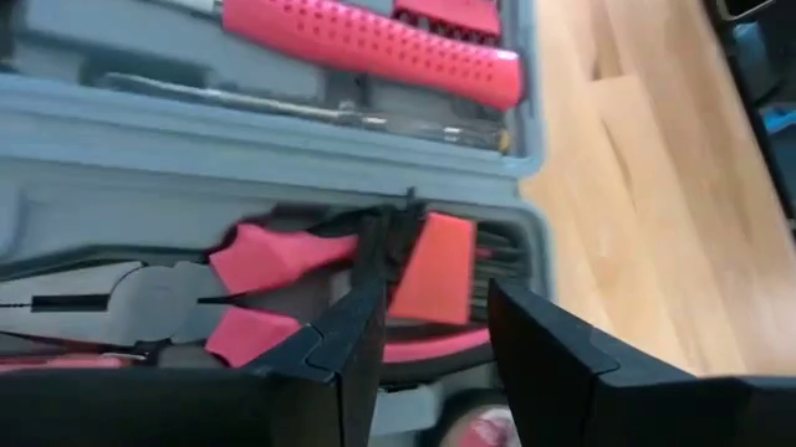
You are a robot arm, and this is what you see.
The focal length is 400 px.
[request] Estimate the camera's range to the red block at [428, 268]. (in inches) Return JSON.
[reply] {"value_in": 5.5}
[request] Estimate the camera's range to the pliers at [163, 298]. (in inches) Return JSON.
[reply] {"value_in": 4.7}
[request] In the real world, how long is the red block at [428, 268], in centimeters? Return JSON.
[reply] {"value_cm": 3.8}
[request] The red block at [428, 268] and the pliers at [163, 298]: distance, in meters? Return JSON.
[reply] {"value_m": 0.083}
